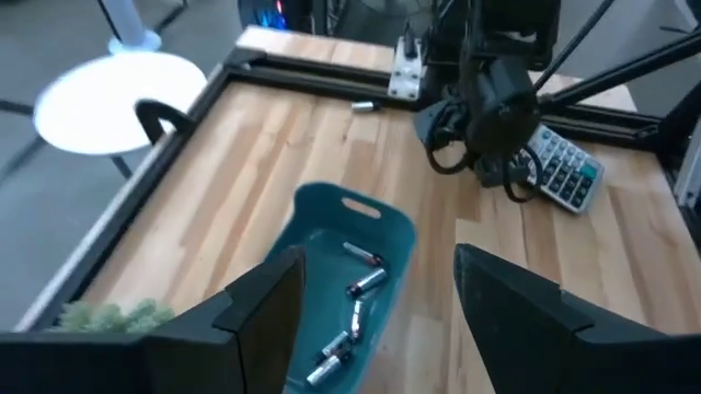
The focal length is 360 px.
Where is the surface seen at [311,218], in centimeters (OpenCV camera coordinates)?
(-5.1, 2.2, 44.1)

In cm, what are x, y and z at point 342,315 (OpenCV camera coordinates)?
(-1.2, 12.8, 39.6)

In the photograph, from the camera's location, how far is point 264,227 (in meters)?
0.461

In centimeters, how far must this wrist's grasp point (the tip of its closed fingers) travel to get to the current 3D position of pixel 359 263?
33.0

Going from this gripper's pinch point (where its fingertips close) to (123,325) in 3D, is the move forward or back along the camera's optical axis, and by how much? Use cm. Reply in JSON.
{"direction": "forward", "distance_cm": 17.0}

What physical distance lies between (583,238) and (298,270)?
496 millimetres

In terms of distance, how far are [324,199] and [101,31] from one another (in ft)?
9.255

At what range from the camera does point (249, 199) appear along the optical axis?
48.6cm

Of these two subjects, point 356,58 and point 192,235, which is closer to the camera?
point 192,235

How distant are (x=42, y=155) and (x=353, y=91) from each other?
73.23 inches

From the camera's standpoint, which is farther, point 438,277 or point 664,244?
point 664,244

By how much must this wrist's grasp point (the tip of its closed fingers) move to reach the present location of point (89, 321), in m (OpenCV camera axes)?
(-0.210, 0.072, 0.157)

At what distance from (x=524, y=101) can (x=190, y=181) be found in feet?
1.413

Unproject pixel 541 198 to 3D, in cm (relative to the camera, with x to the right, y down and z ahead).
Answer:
(27.1, -0.3, 50.6)

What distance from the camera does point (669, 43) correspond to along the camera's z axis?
1.507 feet

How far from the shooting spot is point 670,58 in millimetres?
460

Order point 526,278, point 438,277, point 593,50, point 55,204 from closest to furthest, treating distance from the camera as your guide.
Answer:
point 526,278 < point 438,277 < point 55,204 < point 593,50

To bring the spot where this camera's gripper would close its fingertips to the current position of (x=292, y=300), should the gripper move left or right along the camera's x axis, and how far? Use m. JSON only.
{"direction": "left", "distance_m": 0.025}

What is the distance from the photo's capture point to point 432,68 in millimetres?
556

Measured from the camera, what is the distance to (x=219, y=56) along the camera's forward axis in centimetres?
230.3

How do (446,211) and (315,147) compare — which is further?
(315,147)

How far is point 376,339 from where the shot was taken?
13.38 inches

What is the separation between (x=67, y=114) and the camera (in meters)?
0.867

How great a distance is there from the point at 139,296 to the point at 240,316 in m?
0.414

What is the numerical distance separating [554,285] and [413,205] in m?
0.415

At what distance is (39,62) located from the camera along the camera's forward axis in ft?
7.036

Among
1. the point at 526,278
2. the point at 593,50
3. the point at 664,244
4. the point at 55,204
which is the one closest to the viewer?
the point at 526,278
